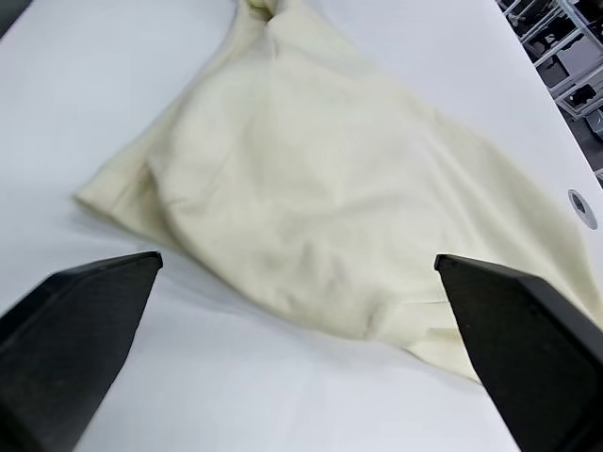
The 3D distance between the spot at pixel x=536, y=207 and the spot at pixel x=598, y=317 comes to 4.6 inches.
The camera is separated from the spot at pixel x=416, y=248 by 7.5 inches.
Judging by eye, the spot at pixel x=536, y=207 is 11.8 inches from the camera.
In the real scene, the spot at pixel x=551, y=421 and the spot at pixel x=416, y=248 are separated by 5.6 inches, point to point.
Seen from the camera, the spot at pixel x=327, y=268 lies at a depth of 5.7 inches.
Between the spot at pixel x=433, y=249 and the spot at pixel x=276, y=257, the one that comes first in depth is the spot at pixel x=276, y=257.
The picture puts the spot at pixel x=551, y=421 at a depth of 2.1 inches.
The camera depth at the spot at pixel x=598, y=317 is 10.4 inches.
